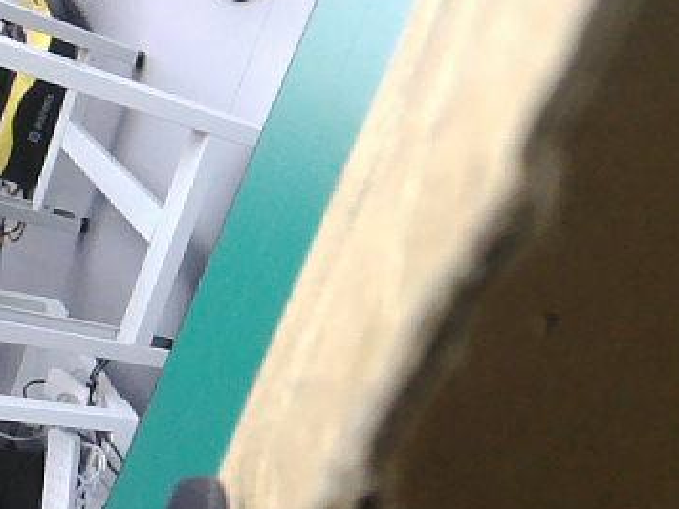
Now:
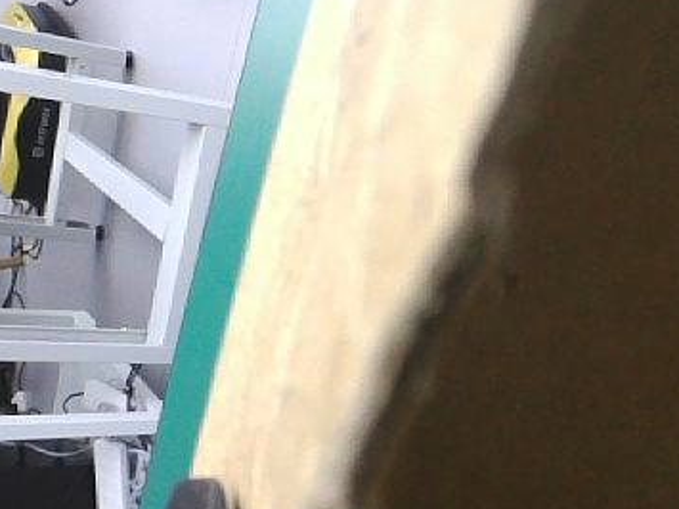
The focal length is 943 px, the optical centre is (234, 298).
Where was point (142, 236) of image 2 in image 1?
[128, 233]
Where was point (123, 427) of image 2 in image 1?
[81, 420]
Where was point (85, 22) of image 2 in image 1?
[100, 15]
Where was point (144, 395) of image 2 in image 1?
[106, 391]
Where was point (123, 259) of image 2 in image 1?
[105, 254]
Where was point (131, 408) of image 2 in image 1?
[91, 402]
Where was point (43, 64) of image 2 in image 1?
[53, 49]
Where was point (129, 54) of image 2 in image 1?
[140, 54]
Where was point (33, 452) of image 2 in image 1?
out of view
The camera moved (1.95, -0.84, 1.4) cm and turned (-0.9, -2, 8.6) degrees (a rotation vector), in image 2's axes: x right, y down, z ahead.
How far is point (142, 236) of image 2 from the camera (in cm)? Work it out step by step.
Same point in image 1: (128, 233)
Lens distortion: small
Without the rotation = (128, 233) rotated by (0.9, 2, -8.6) degrees = (151, 232)
Parallax in x = 151 - 142 = 9 px, too small to triangulate
Depth ~ 281.3 cm
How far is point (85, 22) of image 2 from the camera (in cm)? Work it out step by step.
Same point in image 1: (100, 15)
Lens distortion: small
Without the rotation = (100, 15) rotated by (0.9, 2, -8.6) degrees = (91, 21)
Parallax in x = 91 - 85 = 6 px, too small to triangulate
Depth ~ 340.1 cm
